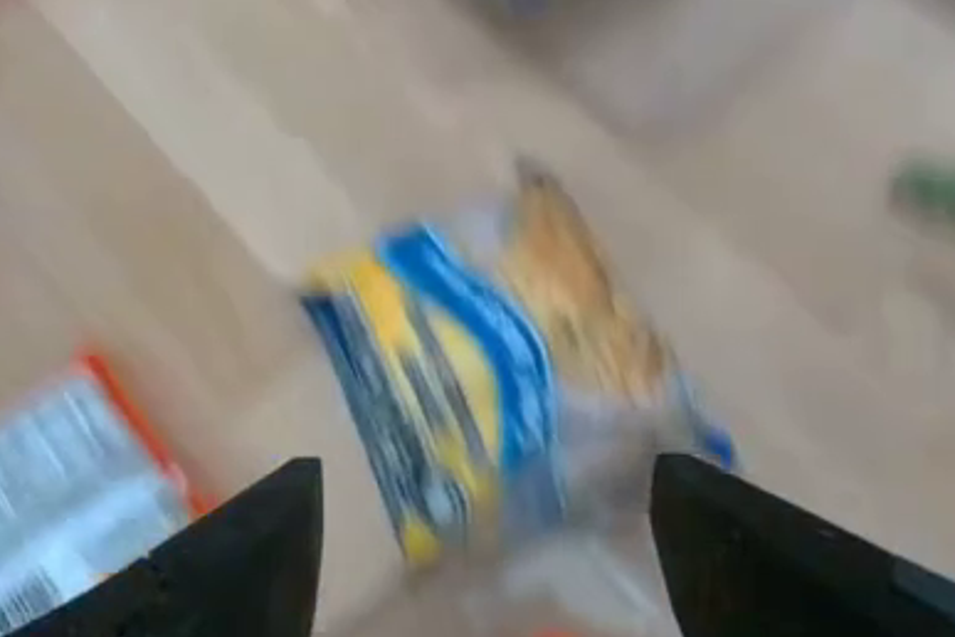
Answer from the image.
Ignore everything else; how wide is the packet seen at 516,391?
Answer: 10.1 centimetres
Work out how far the packet seen at 516,391 is from the camera's viewpoint.
Answer: 26.2 centimetres
